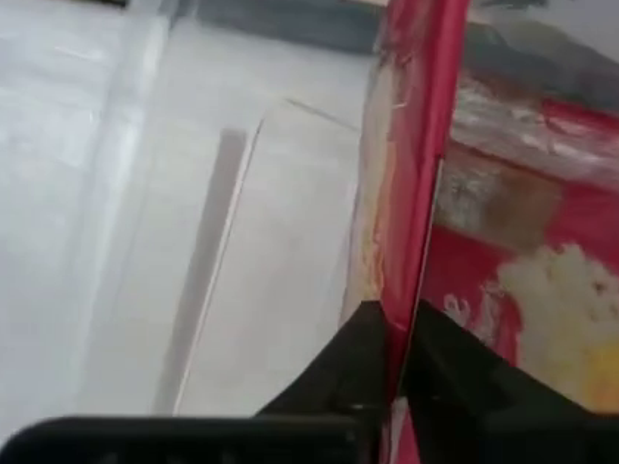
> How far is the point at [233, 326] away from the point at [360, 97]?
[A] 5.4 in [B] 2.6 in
[A]
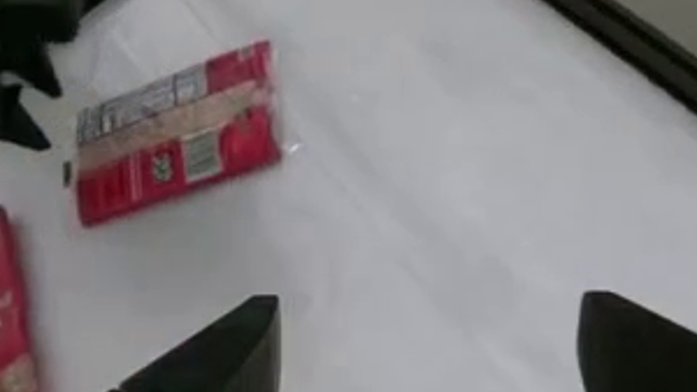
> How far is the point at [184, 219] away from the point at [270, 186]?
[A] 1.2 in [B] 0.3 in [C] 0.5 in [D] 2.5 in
[D]
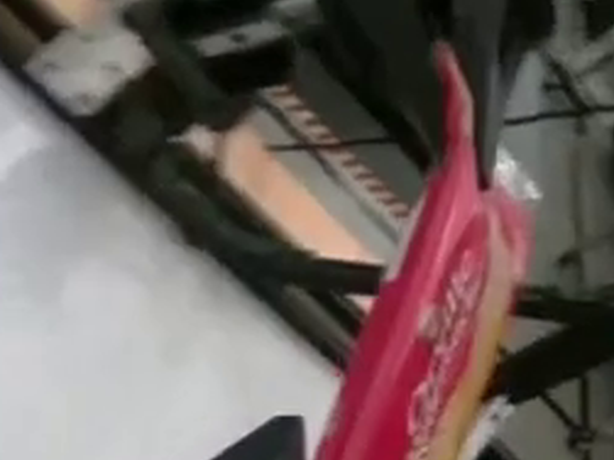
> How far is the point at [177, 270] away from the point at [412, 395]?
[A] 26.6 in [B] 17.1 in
[B]
